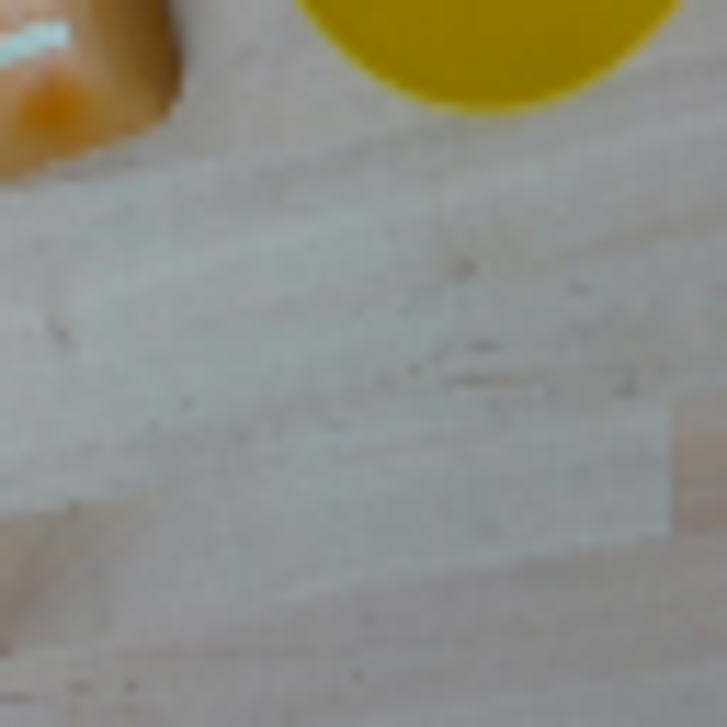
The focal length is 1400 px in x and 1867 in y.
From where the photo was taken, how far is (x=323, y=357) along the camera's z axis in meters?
0.390

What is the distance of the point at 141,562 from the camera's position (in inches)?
16.30

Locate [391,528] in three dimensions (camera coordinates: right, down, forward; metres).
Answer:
(0.008, 0.036, 0.411)

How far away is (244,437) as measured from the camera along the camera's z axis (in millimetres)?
399

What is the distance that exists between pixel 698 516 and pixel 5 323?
202mm

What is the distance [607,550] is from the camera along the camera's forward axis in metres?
0.415

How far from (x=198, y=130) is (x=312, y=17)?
0.065 meters

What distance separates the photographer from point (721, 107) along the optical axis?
0.366 meters

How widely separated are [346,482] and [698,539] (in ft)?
0.342

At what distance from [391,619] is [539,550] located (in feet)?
0.154

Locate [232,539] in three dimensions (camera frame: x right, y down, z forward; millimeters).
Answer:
(-38, 38, 412)

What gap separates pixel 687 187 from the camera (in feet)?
1.226

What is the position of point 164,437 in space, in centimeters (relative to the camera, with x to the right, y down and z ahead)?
(-5.6, 1.6, 39.9)

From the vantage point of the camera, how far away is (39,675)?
42.9 centimetres

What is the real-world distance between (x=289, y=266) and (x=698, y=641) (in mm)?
154

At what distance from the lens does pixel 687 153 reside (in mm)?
370

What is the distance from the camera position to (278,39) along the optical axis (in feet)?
1.166

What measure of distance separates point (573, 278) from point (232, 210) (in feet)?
0.308
